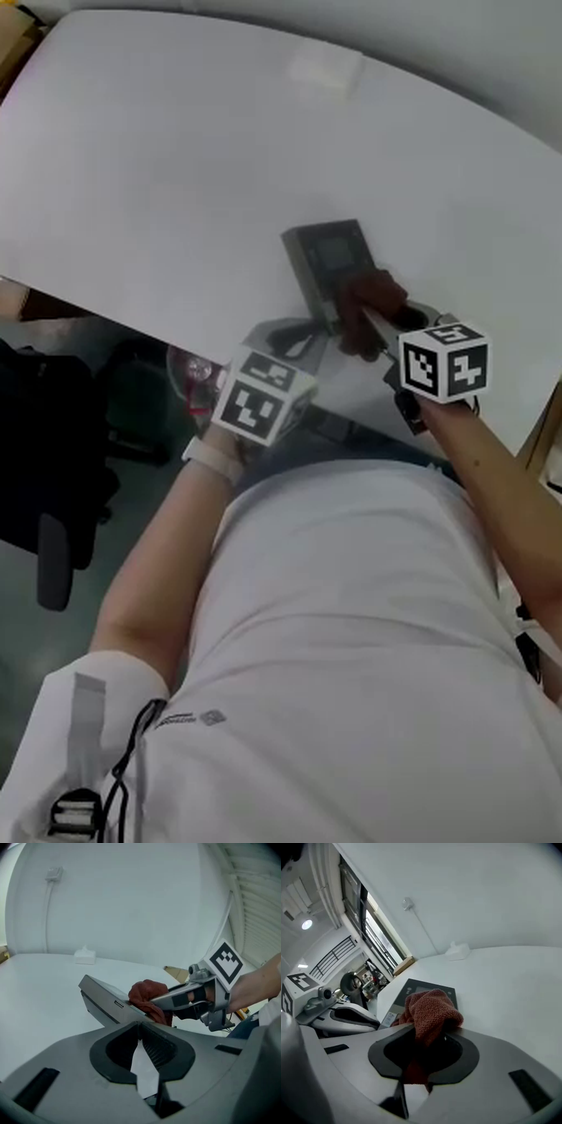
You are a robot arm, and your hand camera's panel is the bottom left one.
the cloth near 146,992 z distance from camera: 159mm
pixel 210,1000 camera distance: 113mm
pixel 211,1011 or the small white box near 84,955 farther away: the small white box near 84,955
3D dist pixel 119,920 to the small white box near 84,955: 307mm
pixel 64,989 observed depth: 209mm
pixel 109,1029 distance to camera: 77mm
pixel 119,920 distance from viewpoint: 428mm
camera-to-pixel 155,912 distance: 472mm
